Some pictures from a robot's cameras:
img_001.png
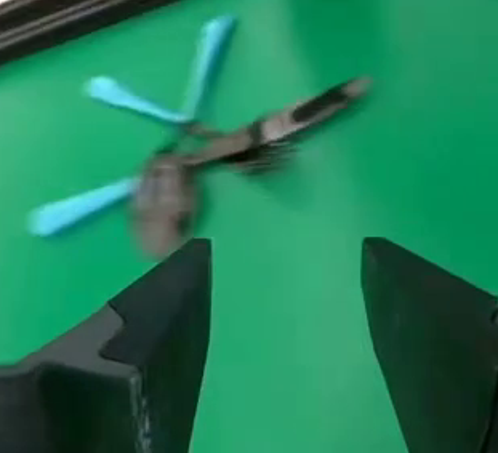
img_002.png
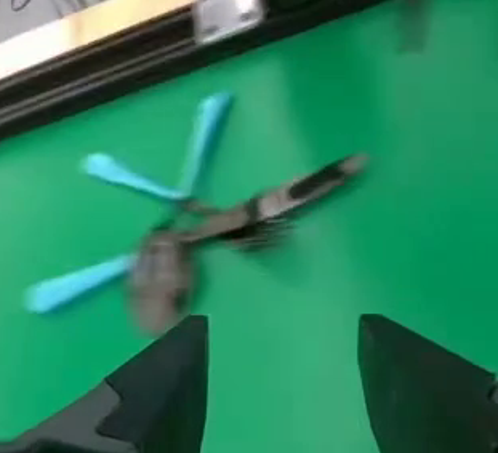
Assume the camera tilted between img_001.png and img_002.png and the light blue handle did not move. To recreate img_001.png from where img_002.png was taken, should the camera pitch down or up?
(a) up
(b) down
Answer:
(b)
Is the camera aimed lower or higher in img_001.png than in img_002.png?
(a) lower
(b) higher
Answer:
(a)
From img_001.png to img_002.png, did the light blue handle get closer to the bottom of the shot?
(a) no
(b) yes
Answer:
(b)
